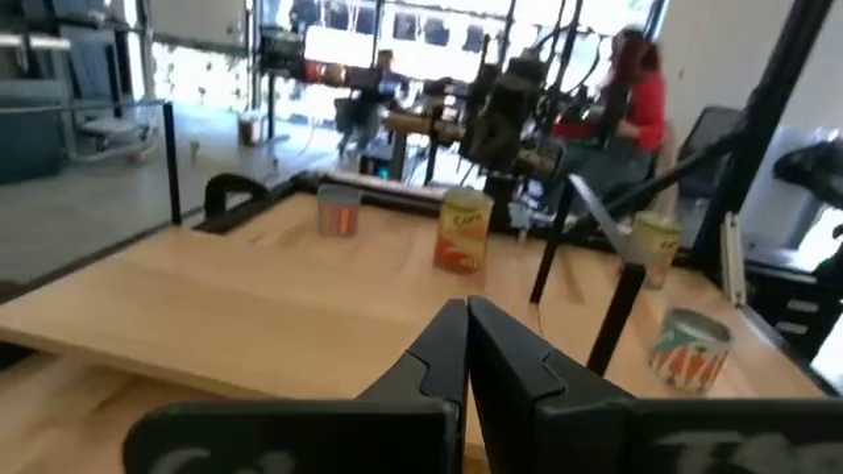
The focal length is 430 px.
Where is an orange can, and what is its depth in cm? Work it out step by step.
Pixel: (466, 204)
Edges: (456, 272), (469, 189)
Apparent span = √((469 - 456)² + (272 - 189)²) = 84 px
Physical span ≈ 11.0 cm
Distance from the camera = focal length · physical span / apparent span = 430 · 11.0 / 84 = 56.3 cm
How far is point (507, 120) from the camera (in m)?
0.548
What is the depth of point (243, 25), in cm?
378.3
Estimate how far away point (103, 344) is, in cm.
28.6
